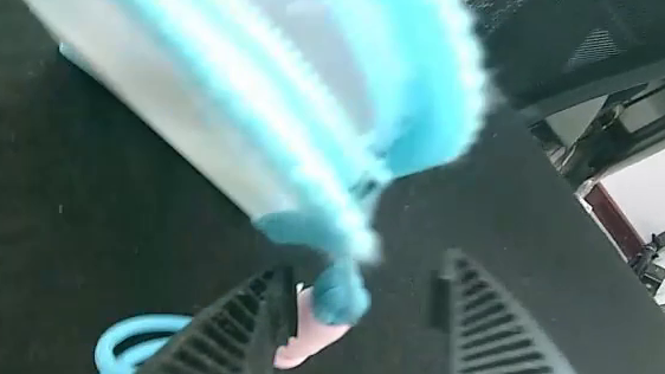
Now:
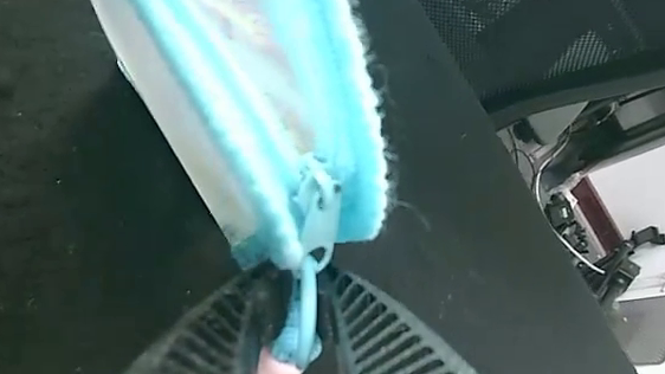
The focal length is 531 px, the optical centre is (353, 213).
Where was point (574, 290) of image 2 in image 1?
[632, 294]
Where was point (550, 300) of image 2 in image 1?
[609, 307]
